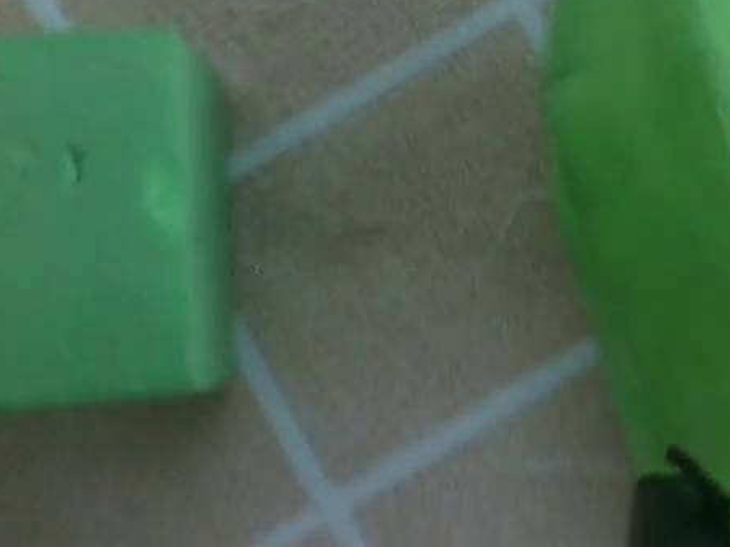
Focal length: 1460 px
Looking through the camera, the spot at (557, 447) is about 18.3 cm away.
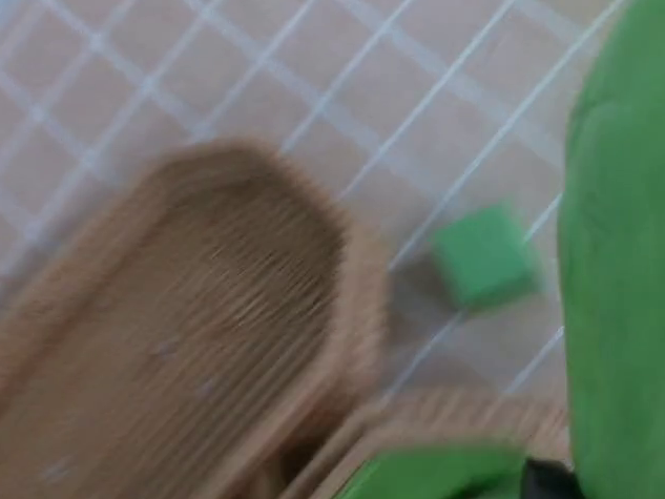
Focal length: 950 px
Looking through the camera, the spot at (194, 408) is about 41.5 cm away.
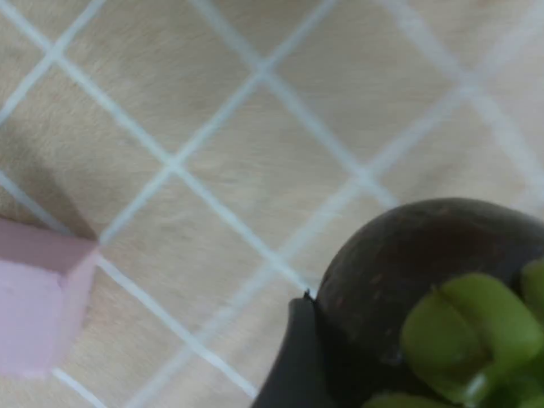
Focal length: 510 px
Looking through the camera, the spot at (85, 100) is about 15.9 cm away.
